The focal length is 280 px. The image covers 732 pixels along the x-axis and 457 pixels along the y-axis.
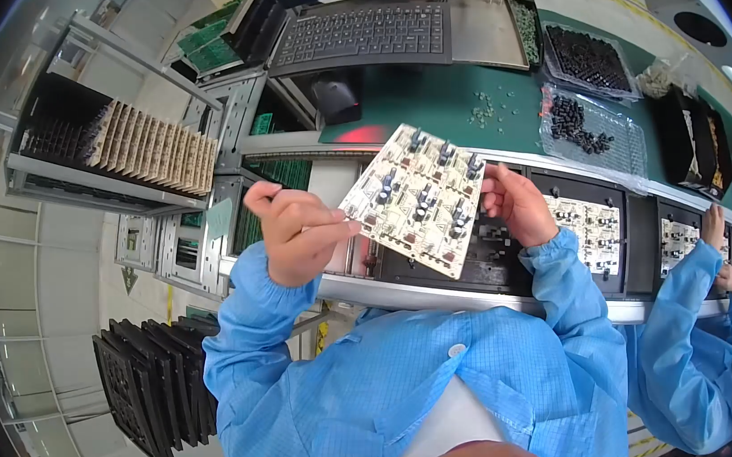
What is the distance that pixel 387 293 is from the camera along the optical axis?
48.9cm

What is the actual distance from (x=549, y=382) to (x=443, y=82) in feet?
1.796

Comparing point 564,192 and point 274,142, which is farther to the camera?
point 274,142

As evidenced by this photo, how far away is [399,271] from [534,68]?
521mm

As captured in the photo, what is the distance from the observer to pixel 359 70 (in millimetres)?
549

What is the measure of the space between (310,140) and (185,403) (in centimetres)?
64.7

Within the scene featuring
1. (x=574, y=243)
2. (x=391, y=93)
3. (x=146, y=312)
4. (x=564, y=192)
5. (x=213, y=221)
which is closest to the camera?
(x=574, y=243)

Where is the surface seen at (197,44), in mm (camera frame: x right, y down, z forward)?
(-528, -583, 599)

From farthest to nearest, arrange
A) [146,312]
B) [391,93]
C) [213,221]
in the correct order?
[146,312], [213,221], [391,93]

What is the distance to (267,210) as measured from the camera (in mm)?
259

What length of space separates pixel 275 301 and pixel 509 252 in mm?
390

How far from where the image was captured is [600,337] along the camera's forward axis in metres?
0.272

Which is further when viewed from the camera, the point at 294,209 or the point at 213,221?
the point at 213,221

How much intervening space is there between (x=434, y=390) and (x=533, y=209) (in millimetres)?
254

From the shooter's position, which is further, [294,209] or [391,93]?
[391,93]

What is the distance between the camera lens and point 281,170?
865mm

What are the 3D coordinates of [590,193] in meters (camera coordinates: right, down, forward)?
(0.439, -0.072, 0.404)

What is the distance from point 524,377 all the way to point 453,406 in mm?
77

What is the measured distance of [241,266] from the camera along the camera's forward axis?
317 millimetres

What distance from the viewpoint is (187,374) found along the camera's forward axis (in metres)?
0.440

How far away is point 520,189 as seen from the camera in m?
0.318

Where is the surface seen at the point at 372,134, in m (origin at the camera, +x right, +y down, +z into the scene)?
(0.013, -0.187, 0.528)

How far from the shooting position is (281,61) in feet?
1.298
